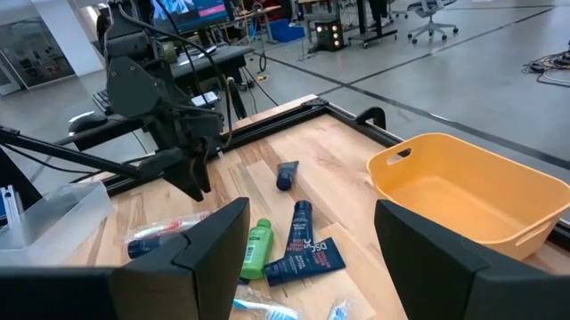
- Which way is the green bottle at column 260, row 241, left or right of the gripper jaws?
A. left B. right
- A.
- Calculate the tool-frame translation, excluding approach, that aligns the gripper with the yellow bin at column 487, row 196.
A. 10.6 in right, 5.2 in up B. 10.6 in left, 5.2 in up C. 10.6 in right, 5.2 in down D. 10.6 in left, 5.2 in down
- C.
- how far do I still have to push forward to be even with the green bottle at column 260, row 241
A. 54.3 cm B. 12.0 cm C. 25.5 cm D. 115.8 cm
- C.
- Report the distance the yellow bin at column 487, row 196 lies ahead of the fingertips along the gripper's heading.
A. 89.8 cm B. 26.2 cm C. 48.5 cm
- B.
